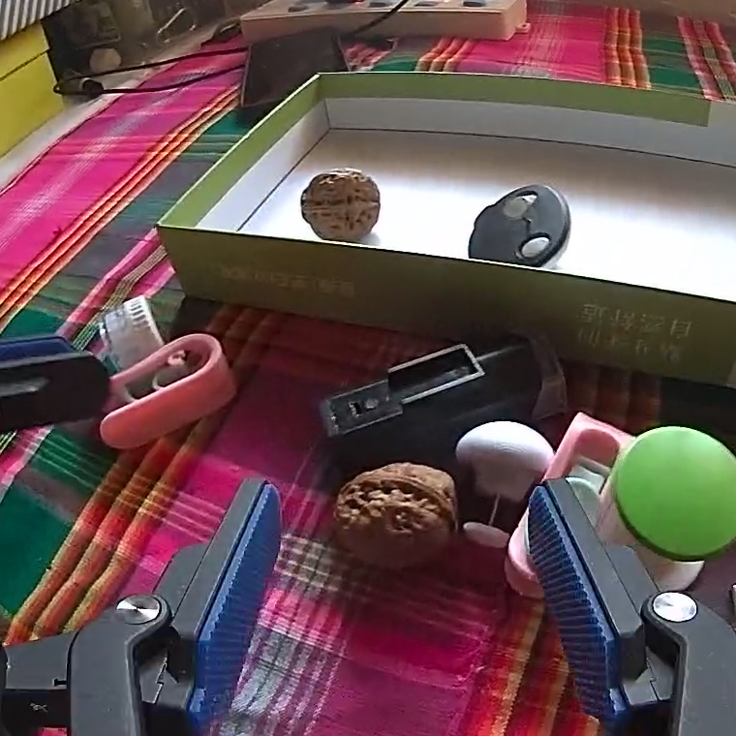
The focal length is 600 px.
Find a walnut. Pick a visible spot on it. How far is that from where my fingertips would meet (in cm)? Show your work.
Where the fingertips would meet: pixel (404, 507), depth ≈ 12.9 cm
Walnut: pixel (394, 512), depth ≈ 13.1 cm
Ahead = object depth - fingertip depth = 13.1 - 12.9 = 0.2 cm
Right of the fingertips ≈ -0.2 cm
Down from the fingertips ≈ 0.2 cm
Straight-line distance = √(ahead² + right² + down²) = √(0.2² + (-0.2)² + 0.2²) = 0.3 cm
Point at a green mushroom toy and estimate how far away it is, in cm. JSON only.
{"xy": [680, 493], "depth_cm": 11.6}
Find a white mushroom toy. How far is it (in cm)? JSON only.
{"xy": [506, 459], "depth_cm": 14.2}
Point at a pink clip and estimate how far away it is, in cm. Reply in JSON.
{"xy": [171, 396], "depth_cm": 17.5}
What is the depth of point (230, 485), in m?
0.167
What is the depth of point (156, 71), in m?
0.489
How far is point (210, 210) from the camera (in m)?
0.234
